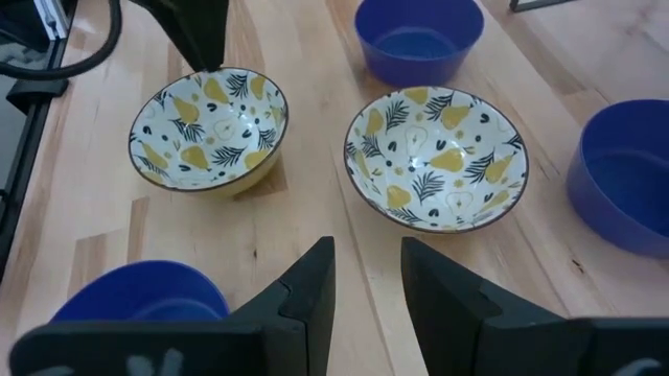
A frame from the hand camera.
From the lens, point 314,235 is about 26 centimeters away.
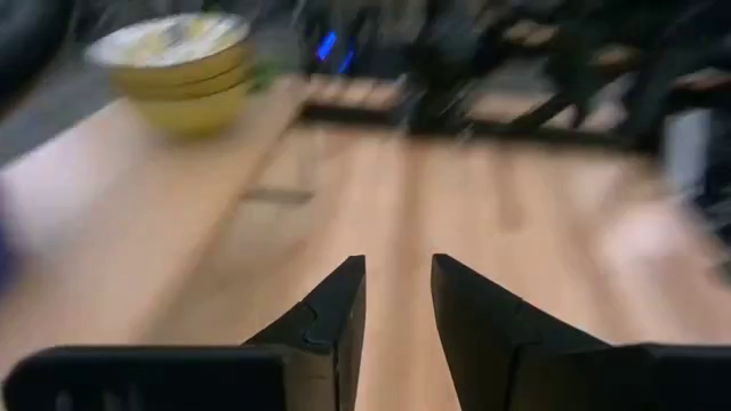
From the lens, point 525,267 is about 41 centimeters away.
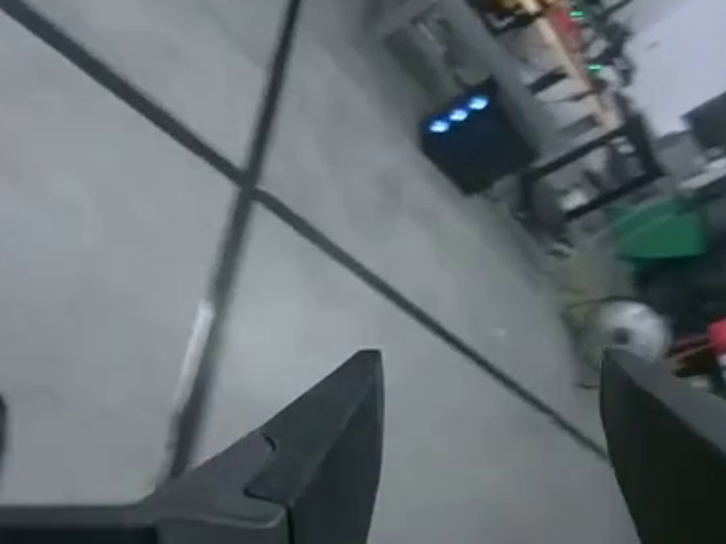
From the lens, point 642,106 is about 366 centimeters away.
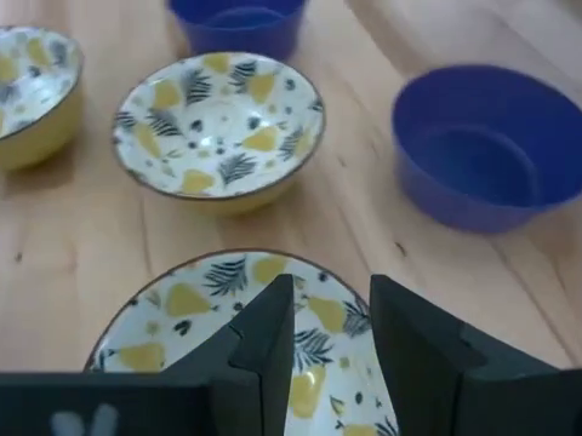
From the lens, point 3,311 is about 22 centimeters away.
